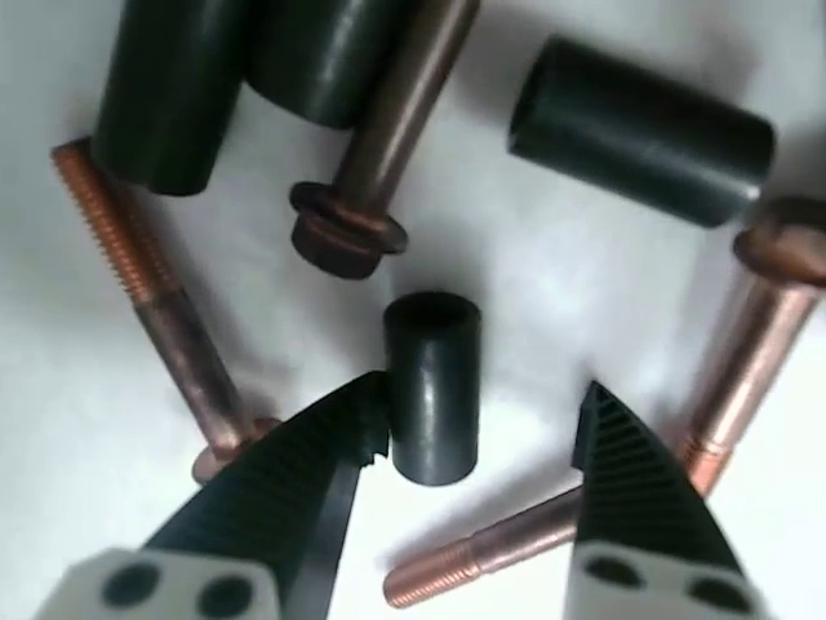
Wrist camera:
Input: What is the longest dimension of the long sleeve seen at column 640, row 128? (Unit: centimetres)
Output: 4.2 centimetres
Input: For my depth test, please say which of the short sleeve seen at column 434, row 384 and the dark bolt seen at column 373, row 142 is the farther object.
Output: the short sleeve
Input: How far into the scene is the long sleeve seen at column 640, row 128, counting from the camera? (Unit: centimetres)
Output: 9.2 centimetres
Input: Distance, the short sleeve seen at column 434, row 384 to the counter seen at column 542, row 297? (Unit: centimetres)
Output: 3.0 centimetres
